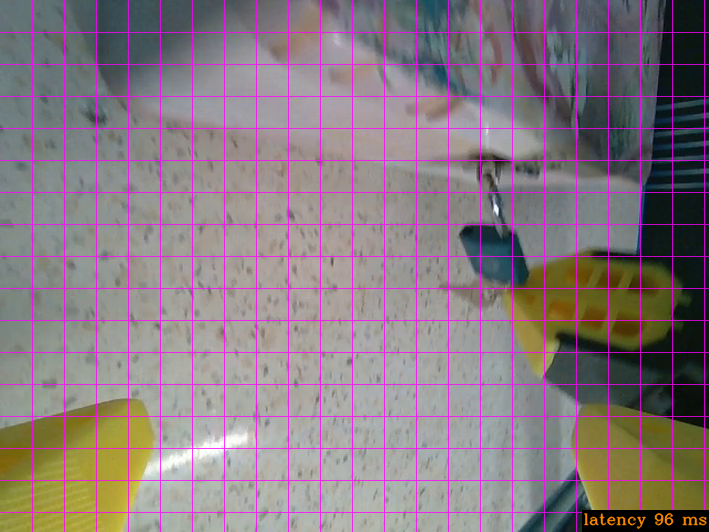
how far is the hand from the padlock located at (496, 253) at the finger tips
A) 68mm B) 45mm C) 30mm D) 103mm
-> D
